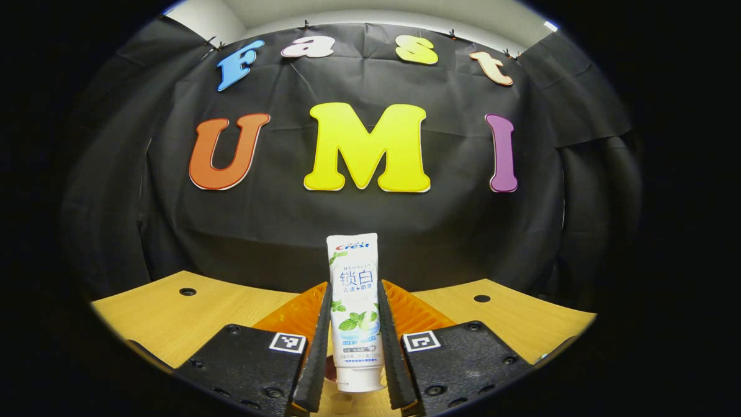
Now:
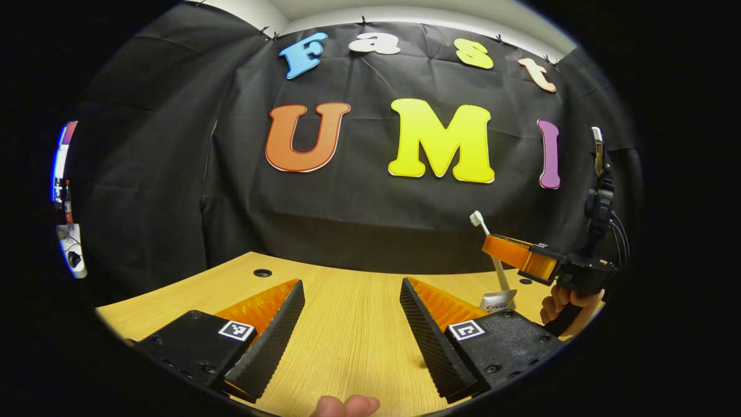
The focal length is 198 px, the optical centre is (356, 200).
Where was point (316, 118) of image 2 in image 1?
[236, 131]
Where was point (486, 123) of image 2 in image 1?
[420, 123]
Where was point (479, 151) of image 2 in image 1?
[410, 155]
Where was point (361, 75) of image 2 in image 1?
[287, 82]
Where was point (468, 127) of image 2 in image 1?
[397, 129]
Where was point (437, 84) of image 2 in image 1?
[366, 84]
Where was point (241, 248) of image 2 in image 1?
[176, 266]
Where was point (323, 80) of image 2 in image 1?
[249, 90]
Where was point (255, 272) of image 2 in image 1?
[181, 291]
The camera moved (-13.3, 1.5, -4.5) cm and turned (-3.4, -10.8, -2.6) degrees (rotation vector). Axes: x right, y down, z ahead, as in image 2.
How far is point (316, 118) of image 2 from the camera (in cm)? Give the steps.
In image 1: (236, 131)
Lens distortion: too large to triangulate
Depth ≈ 59.9 cm
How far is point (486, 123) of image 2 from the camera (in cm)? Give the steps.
In image 1: (420, 123)
Lens distortion: too large to triangulate
Depth ≈ 50.9 cm
